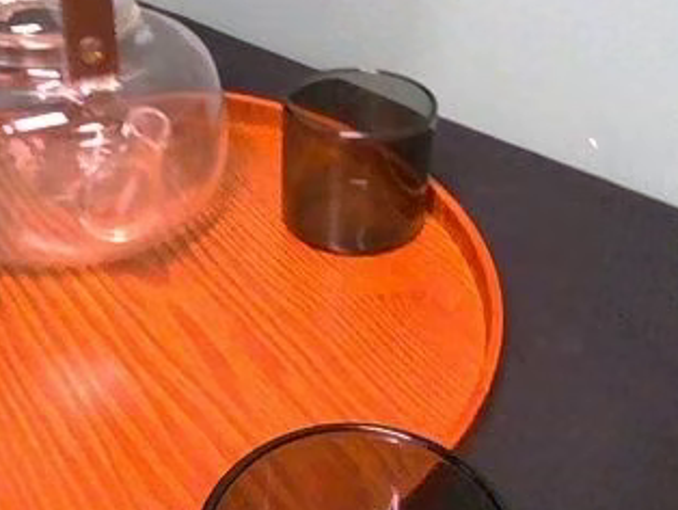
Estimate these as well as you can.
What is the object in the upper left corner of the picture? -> It is a rounded clear glass vessel with a brown strap.
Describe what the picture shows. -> A round orange wood-grain tray on a dark surface holds a clear glass vessel and a smoky tinted glass, with the rim of another dark glass in the foreground.
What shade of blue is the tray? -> It's orange, not blue.
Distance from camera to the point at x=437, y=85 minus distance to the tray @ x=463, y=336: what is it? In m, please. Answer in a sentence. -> The depth offset of the point at x=437, y=85 relative to the tray @ x=463, y=336 is 0.185m.
